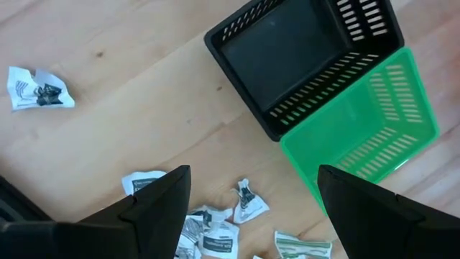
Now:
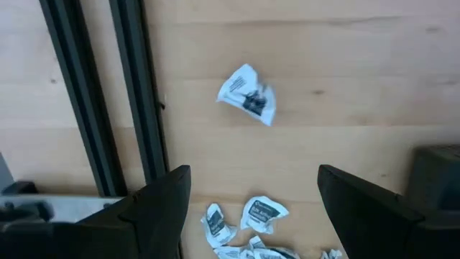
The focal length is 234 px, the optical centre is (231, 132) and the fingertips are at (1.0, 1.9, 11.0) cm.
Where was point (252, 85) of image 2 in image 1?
[33, 83]
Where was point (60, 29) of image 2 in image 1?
out of view
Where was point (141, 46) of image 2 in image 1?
out of view
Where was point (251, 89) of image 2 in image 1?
[35, 86]
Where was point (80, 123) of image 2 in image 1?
out of view
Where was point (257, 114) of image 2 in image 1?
[58, 103]
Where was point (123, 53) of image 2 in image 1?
out of view
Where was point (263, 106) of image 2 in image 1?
[58, 94]
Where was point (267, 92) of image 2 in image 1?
[53, 80]
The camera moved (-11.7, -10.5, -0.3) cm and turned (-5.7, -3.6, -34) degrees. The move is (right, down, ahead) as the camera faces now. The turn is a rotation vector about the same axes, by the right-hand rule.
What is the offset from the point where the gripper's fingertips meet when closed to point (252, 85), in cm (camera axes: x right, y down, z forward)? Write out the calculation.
Same point in image 1: (33, 83)
Lens distortion: small
Corrected for the turn = (33, 83) rotated by (5.7, 3.6, 34) degrees = (114, -38)
Shift in x = 114 - 252 = -138 px
Pixels from centre = 114 - 231 = -117 px
Depth = (focal length × move right - pixels from centre × move ahead) / shift = (234 × (-11.7) - (-117) × (-0.3)) / (-138) = (-2737.8 - 35.1) / (-138) = -2772.9 / (-138) = 20.1 cm
Right of the camera = (x - centre x) × depth / focal length = (252 - 231) × 20.1 / 234 = 1.8 cm
Down from the camera = (y - centre y) × depth / focal length = (85 - 132) × 20.1 / 234 = -4.0 cm
Offset = (right, down, depth) - fingertips = (1.8, -4.0, 20.1) - (1.0, 1.9, 11.0) = (0.8, -5.9, 9.1) cm
If I closed now, would that point be between the fingertips? no
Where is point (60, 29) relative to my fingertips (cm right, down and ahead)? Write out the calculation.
Same point in image 1: out of view, so can't triangulate
Estimated depth ≈ 18.4 cm
Right of the camera ≈ -13.7 cm
Down from the camera ≈ -8.2 cm
Offset = (right, down, depth) - fingertips = (-13.7, -8.2, 18.4) - (1.0, 1.9, 11.0) = (-14.7, -10.1, 7.4) cm
If I closed now, would that point be between the fingertips? no
